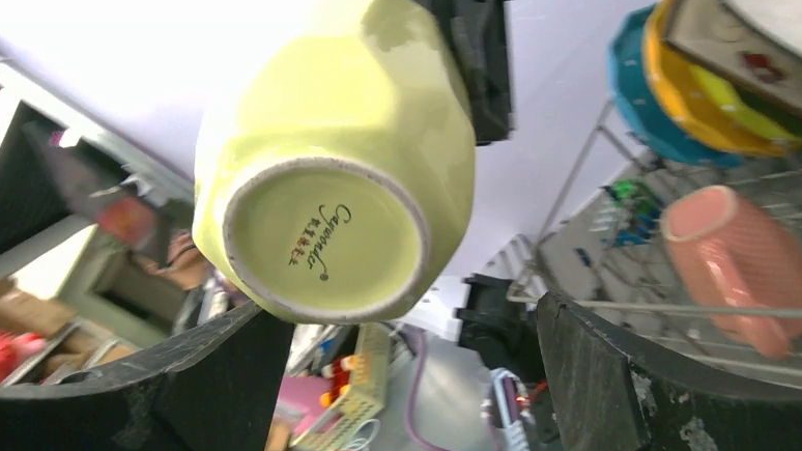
Operator: After exchanging the two side halves of this picture, would the left half contain the pink mug?
Robot: Yes
Operator: Should the camera swing left or right to carry the pink mug away from the centre of the view?
Robot: Left
